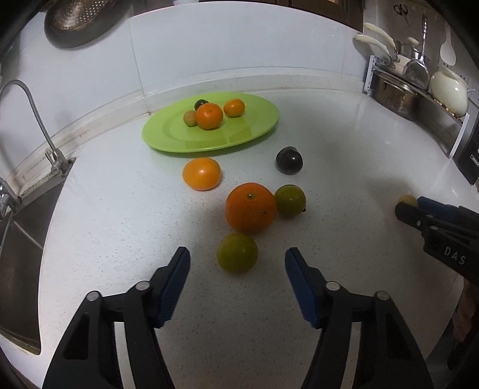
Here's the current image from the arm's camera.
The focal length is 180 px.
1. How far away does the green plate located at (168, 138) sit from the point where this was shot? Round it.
23 centimetres
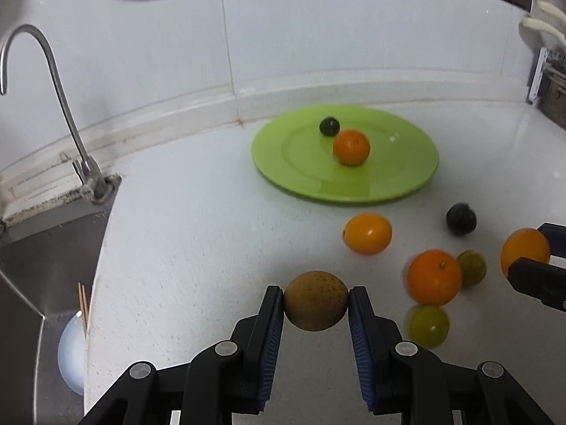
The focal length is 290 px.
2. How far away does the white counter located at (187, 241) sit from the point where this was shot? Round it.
24 centimetres
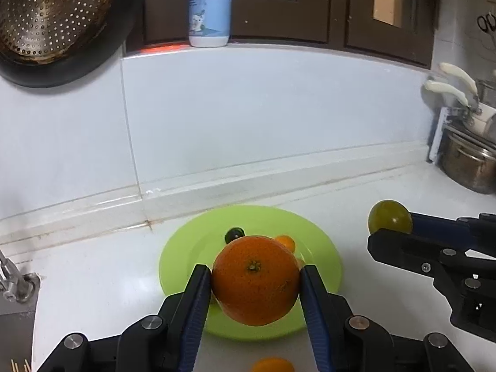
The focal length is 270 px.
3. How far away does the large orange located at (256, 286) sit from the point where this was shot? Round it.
10 centimetres
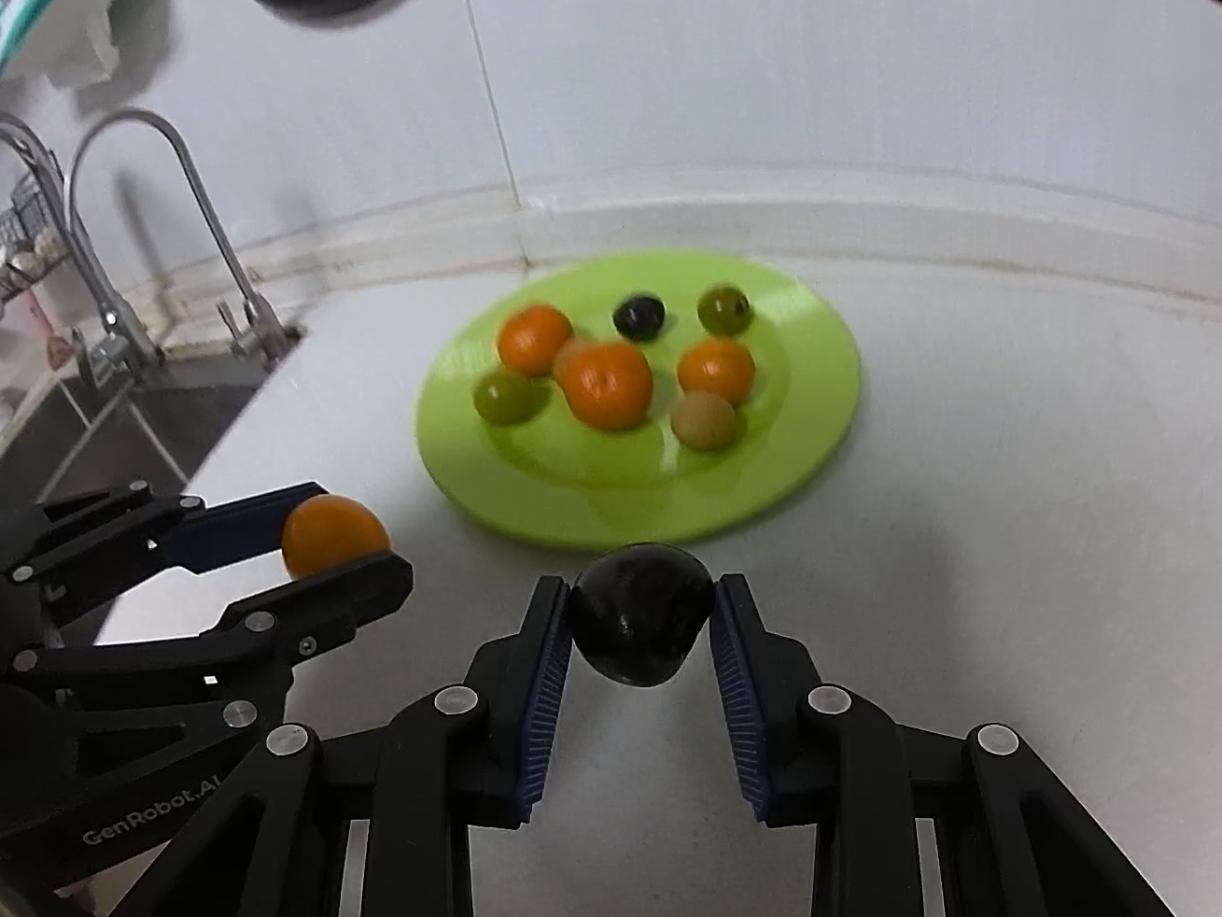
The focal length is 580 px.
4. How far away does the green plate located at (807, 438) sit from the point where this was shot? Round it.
23 centimetres
